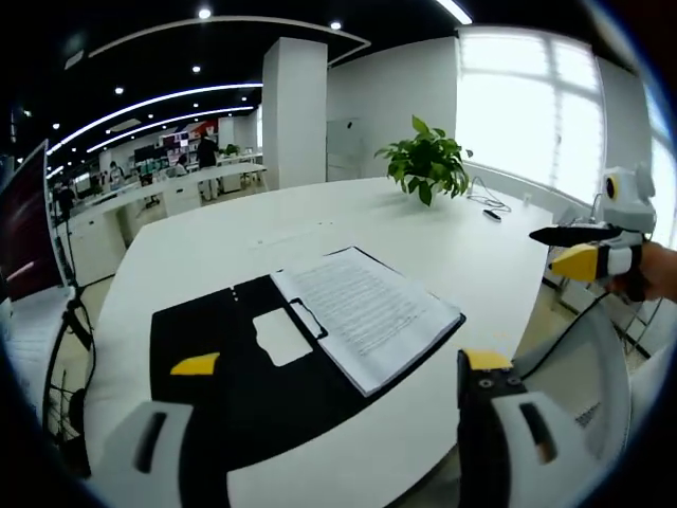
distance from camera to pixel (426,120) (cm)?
The depth is 224.9 centimetres.

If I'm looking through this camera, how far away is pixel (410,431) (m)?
I'd say 0.178 metres.

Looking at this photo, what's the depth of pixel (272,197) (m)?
It's about 1.002 metres away.

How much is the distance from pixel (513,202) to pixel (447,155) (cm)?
About 90.6 centimetres, straight-line.

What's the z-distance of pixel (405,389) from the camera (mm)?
That's 229 millimetres.

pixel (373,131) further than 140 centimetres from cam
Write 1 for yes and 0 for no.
1

